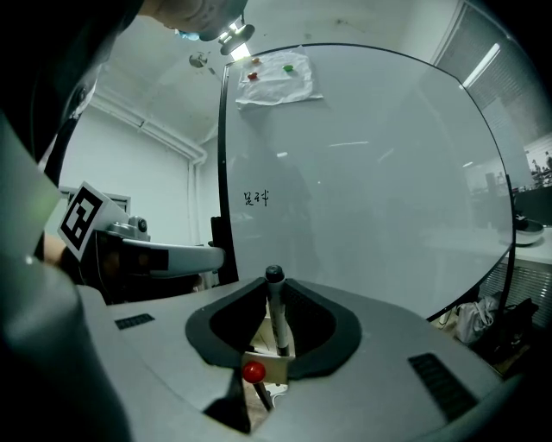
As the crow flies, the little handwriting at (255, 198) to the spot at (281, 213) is 5.6 cm.
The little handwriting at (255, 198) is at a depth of 23.7 cm.
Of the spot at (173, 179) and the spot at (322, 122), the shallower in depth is the spot at (322, 122).
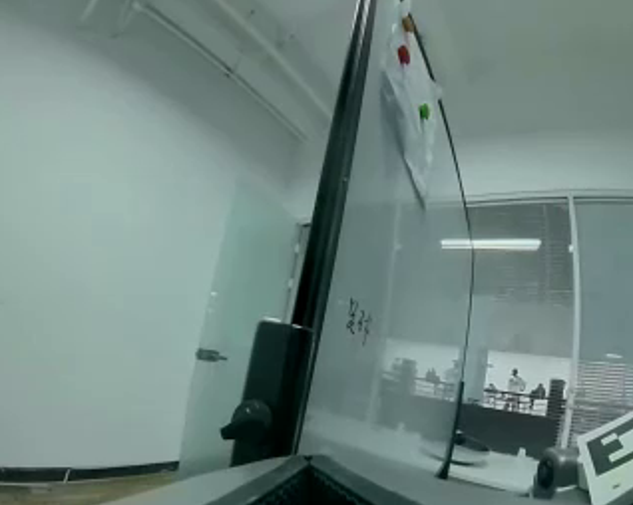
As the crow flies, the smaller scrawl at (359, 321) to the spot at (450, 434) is 113.4 cm.
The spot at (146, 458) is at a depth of 165.5 cm.
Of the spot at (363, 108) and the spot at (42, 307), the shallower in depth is the spot at (363, 108).
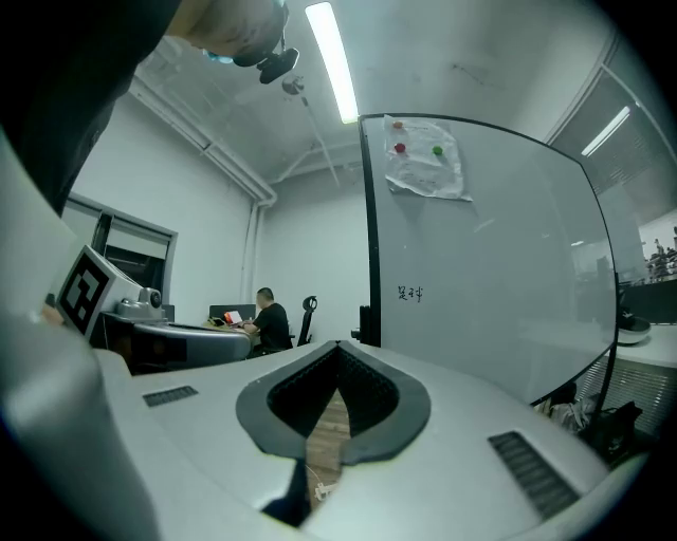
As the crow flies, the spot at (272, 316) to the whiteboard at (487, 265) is 181.6 cm.
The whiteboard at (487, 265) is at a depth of 27.1 cm.
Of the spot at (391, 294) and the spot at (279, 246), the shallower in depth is the spot at (391, 294).
